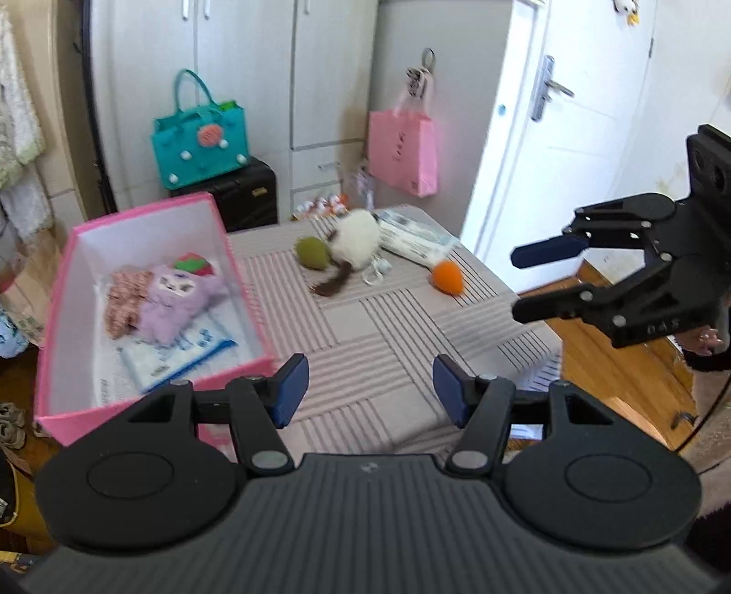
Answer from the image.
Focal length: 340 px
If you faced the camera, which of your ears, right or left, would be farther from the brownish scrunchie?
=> Left
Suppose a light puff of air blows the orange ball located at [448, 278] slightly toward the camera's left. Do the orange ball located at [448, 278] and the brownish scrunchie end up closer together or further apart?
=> Closer together
